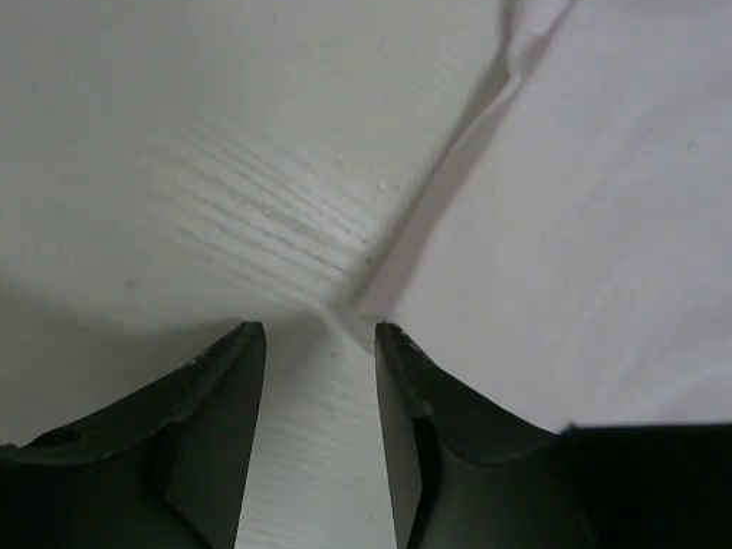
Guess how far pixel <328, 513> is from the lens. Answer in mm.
About 172 mm.

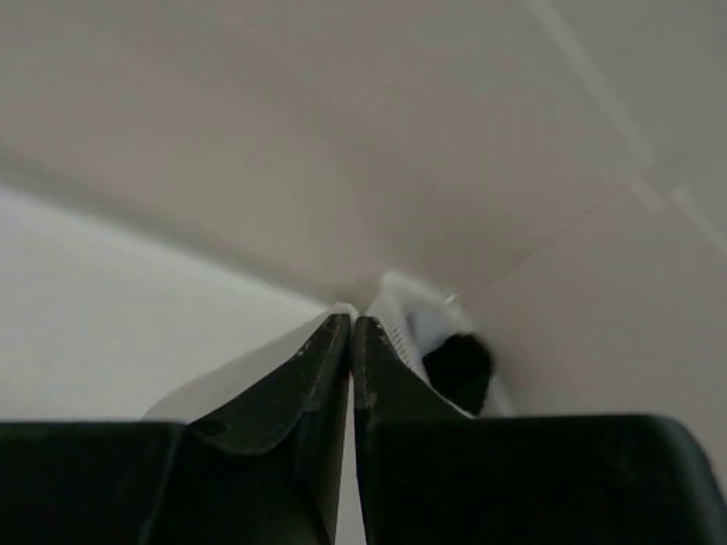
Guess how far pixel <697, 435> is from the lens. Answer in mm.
About 762 mm.

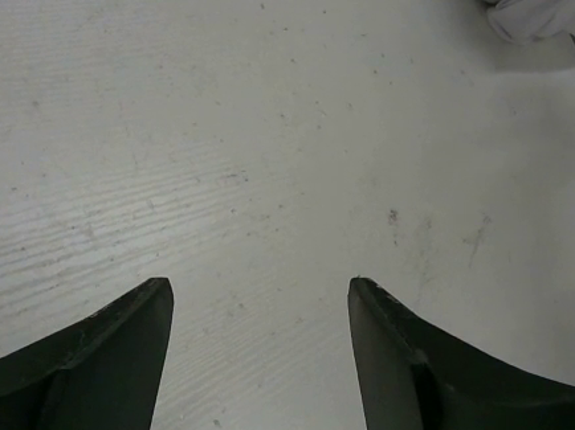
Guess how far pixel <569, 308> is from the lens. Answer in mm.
About 423 mm.

